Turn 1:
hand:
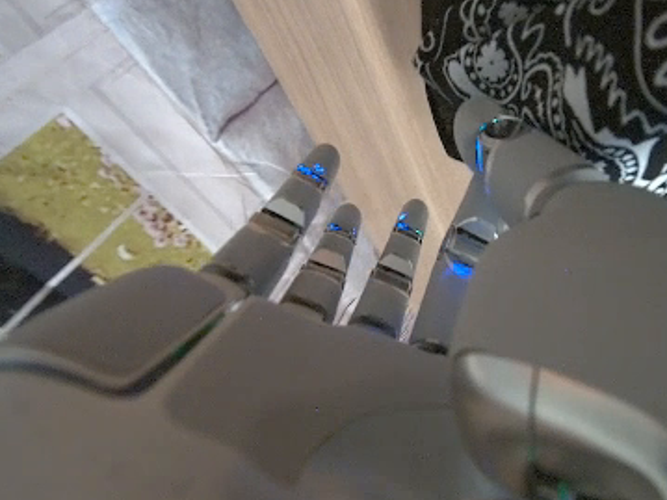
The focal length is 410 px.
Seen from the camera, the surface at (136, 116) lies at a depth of 35.3 centimetres.
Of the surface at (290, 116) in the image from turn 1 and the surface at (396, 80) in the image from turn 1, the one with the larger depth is the surface at (290, 116) in the image from turn 1.
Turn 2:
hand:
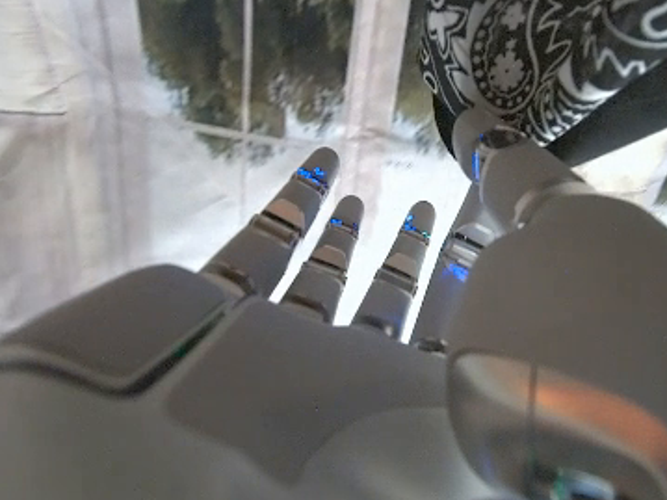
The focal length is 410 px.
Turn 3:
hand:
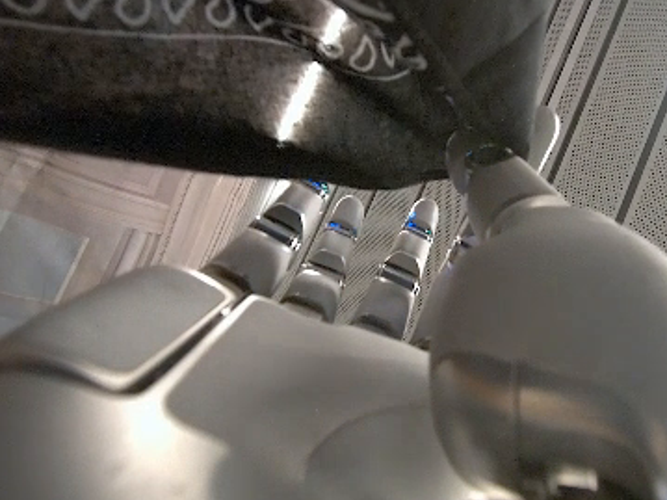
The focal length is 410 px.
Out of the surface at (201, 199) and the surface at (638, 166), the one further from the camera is the surface at (638, 166).
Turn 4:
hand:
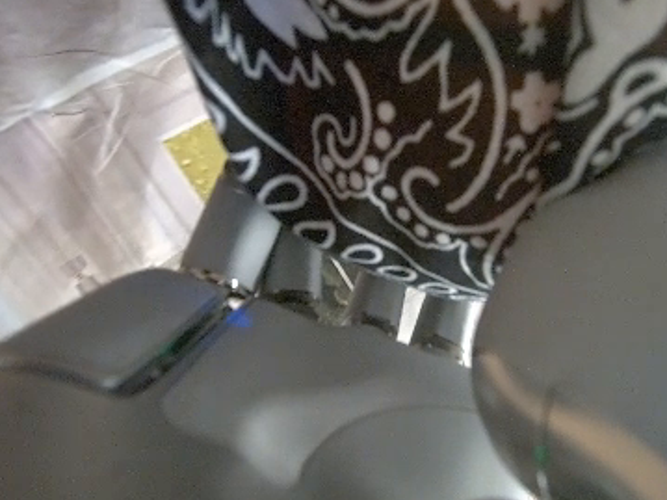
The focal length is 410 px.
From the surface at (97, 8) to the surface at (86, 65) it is 4.7 centimetres.
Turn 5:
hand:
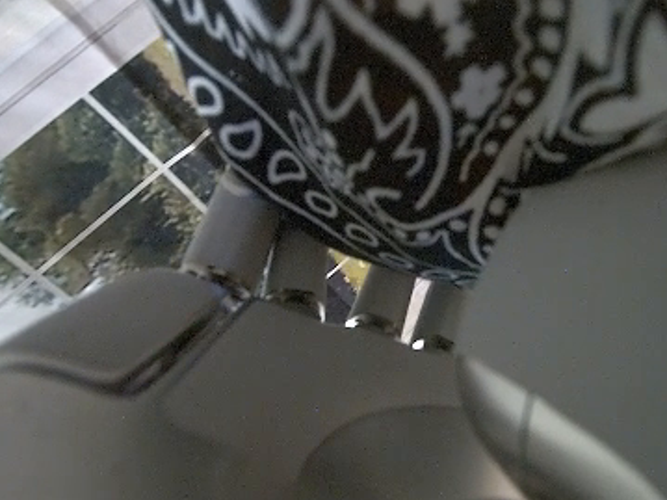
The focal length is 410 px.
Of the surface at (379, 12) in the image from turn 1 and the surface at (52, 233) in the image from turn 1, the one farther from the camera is the surface at (52, 233) in the image from turn 1.
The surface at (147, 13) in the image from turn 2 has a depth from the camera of 32.7 centimetres.
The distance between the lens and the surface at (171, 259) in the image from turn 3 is 56.7 centimetres.
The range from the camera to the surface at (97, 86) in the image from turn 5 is 37.5 centimetres.
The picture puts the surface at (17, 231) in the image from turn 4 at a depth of 41.0 centimetres.
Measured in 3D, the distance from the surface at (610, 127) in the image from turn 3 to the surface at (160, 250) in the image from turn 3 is 101.5 centimetres.
